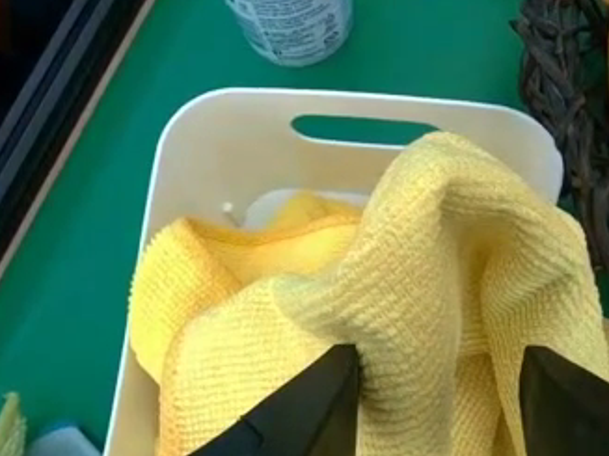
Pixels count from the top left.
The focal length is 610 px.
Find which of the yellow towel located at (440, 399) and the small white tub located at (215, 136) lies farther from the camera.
small white tub
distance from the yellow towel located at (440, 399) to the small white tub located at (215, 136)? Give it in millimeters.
148
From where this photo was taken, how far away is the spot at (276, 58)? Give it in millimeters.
301
